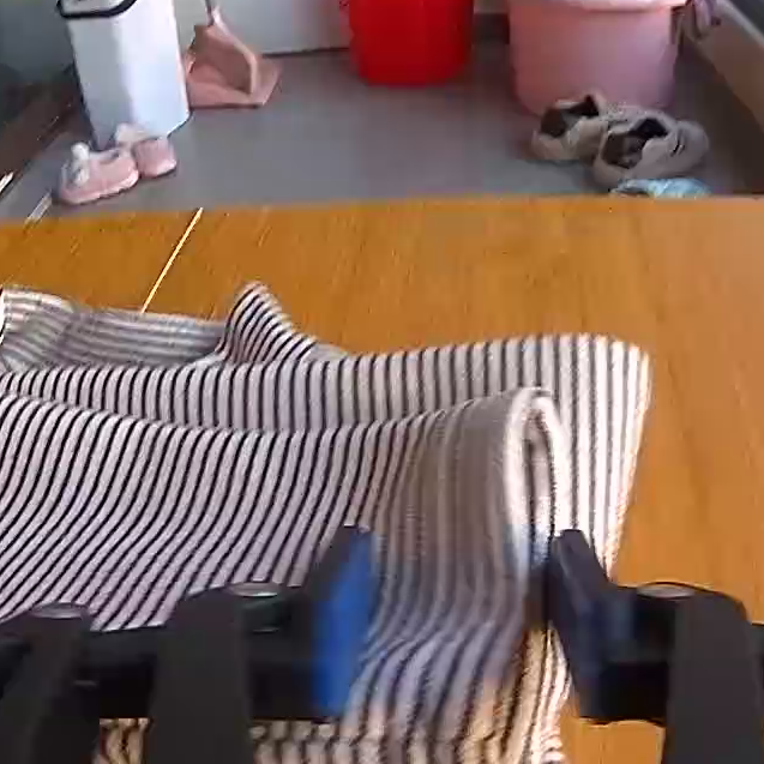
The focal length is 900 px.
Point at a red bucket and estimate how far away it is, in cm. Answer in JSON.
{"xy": [407, 4], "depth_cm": 182.8}
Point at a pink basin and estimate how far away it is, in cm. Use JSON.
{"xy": [596, 19], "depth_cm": 155.8}
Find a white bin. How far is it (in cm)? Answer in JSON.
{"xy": [122, 43], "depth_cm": 162.0}
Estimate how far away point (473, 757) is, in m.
0.115
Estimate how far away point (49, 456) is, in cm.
16.5
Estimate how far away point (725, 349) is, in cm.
27.4
